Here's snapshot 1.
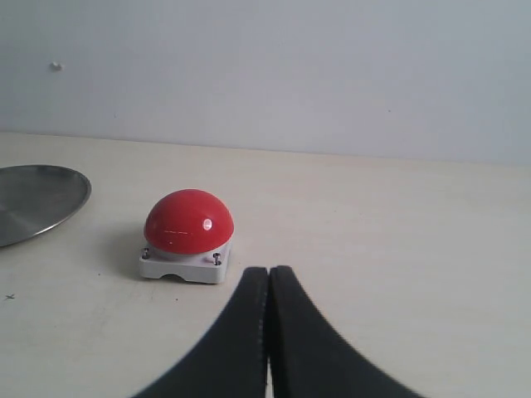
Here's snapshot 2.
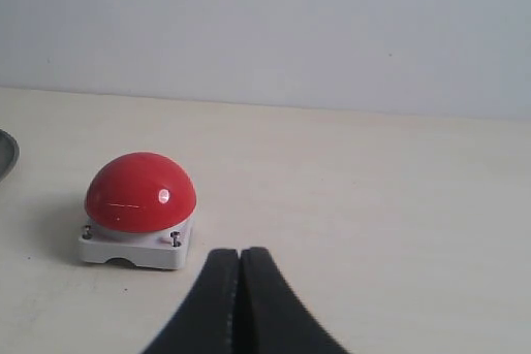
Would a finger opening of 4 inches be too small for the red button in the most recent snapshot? No
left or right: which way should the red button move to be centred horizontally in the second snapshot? Right
